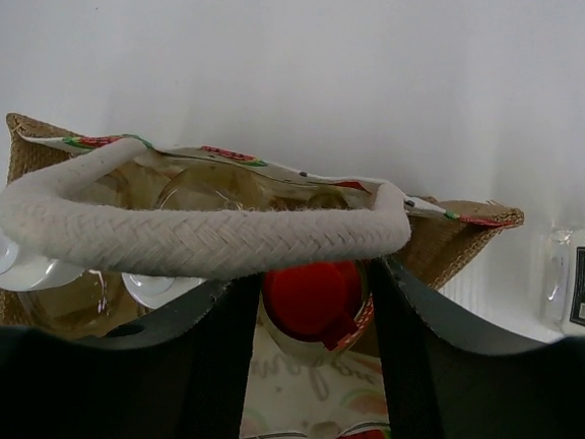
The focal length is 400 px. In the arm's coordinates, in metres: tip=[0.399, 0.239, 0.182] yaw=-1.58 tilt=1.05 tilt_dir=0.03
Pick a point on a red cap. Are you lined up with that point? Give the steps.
Red cap: pixel (312, 301)
Where the gripper would land if lowered straight down: (315, 252)
Offset right in the image ≈ 0.001 m
Offset up in the image ≈ -0.015 m
Image right, in the arm's axes = (cos(yaw), sin(yaw)) = (cos(-1.58), sin(-1.58)) = (-0.009, -1.000)
Image up, in the arm's axes = (-sin(yaw), cos(yaw)) = (1.000, -0.009)
Move = offset right × image right + offset up × image up = 0.001 × (-0.009, -1.000) + (-0.015) × (1.000, -0.009) = (-0.015, -0.001) m
Goal = tip + move = (0.399, 0.239) + (-0.015, -0.001) = (0.384, 0.238) m
Length of the move = √((-0.015)² + (-0.001)²) = 0.015 m
Lined up (within 0.02 m)? 0.015 < 0.02, so yes
